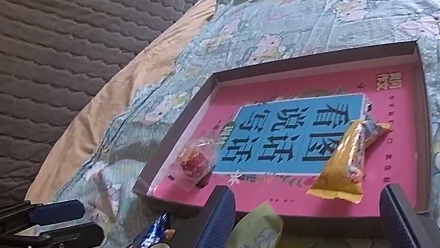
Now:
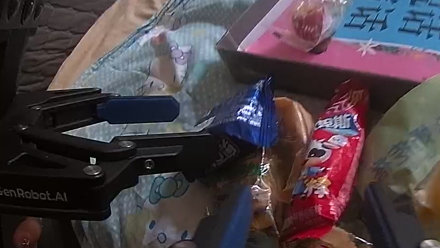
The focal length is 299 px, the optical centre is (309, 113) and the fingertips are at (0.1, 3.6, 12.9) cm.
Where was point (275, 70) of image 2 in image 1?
[172, 205]
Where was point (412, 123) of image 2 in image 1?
[238, 244]
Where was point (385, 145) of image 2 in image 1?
out of view
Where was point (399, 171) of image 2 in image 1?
out of view
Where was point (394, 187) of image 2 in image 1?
out of view
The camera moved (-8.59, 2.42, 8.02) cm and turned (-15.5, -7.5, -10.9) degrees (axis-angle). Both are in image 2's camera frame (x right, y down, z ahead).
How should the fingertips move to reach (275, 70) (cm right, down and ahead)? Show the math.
Same point in image 1: (172, 205)
Lens distortion: too large to triangulate
Estimated depth ≈ 21.3 cm
Right of the camera = (x − centre x) × depth ÷ focal length = (275 − 309) × 21.3 ÷ 299 = -2.4 cm
Down from the camera = (y − centre y) × depth ÷ focal length = (70 − 113) × 21.3 ÷ 299 = -3.1 cm
Offset = (right, down, depth) − fingertips = (-2.4, -3.1, 21.3) − (0.1, 3.6, 12.9) = (-2.5, -6.7, 8.4) cm
Would the fingertips close on that exact spot? no
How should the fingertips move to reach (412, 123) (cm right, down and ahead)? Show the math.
Same point in image 1: (238, 244)
Lens distortion: too large to triangulate
Estimated depth ≈ 14.1 cm
Right of the camera ≈ 5.1 cm
Down from the camera ≈ 0.5 cm
Offset = (right, down, depth) − fingertips = (5.1, 0.5, 14.1) − (0.1, 3.6, 12.9) = (5.0, -3.1, 1.2) cm
Would the fingertips close on that exact spot? no
